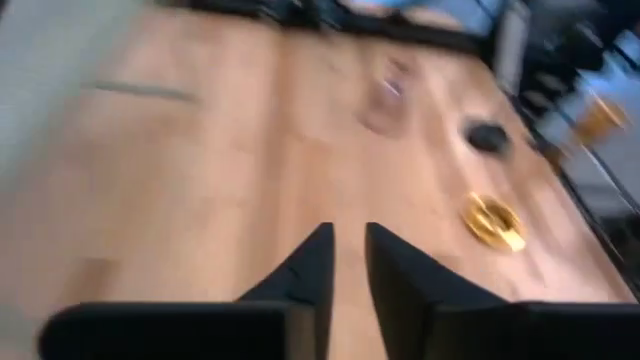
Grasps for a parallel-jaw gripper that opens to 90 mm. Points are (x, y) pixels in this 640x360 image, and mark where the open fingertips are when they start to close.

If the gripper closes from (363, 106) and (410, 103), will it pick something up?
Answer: Yes

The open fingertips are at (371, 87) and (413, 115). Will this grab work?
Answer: Yes

